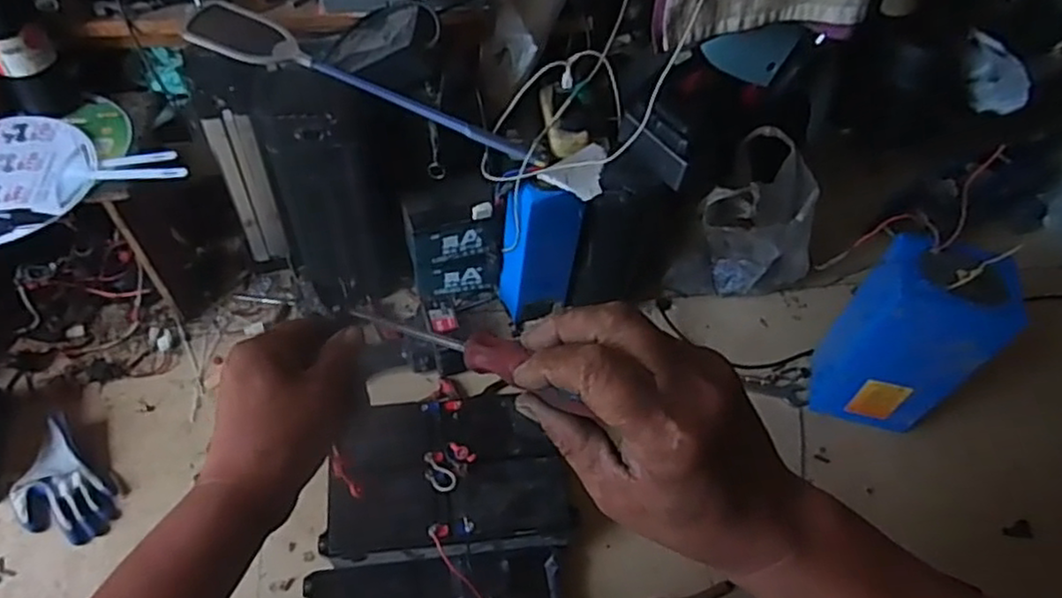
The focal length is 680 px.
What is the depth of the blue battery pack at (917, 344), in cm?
97.0
